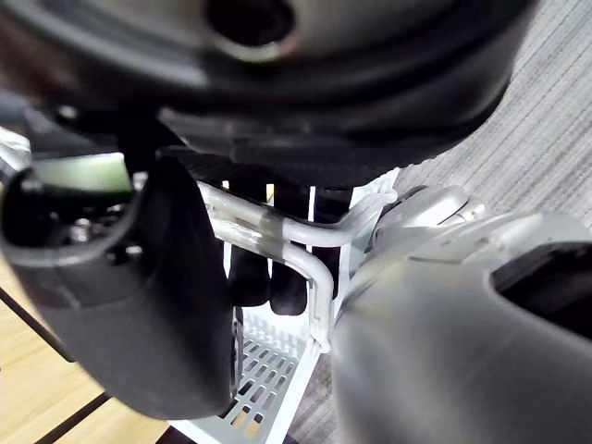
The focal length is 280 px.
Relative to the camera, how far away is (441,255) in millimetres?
159

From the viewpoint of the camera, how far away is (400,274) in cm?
16.5

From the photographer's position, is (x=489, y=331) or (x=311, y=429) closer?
(x=489, y=331)

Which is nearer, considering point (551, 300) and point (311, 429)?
point (551, 300)

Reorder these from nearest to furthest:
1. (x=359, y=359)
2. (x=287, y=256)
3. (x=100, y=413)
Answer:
(x=287, y=256) < (x=359, y=359) < (x=100, y=413)

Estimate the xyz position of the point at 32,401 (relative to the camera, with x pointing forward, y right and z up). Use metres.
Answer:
(0.345, -0.344, -0.225)

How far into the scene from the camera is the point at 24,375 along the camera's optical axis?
36.0 centimetres

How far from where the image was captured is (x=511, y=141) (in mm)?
548

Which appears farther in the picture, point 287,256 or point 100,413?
point 100,413

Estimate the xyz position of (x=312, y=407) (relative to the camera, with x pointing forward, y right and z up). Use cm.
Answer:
(66.8, 2.6, -43.5)

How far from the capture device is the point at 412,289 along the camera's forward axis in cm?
14.2

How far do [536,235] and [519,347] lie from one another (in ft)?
0.312

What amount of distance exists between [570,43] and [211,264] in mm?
760

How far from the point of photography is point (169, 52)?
4.0 centimetres

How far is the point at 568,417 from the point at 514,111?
0.648m

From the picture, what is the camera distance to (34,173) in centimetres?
4.7

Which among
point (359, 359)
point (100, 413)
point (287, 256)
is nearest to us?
point (287, 256)

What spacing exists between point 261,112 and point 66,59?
0.029 meters

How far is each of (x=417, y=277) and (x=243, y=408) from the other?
0.703ft

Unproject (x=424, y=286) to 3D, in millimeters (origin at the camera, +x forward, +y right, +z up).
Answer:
(140, 61, -30)

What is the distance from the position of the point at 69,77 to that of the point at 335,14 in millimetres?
41

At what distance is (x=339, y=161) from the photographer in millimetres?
61

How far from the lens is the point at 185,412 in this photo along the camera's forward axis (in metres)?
0.070
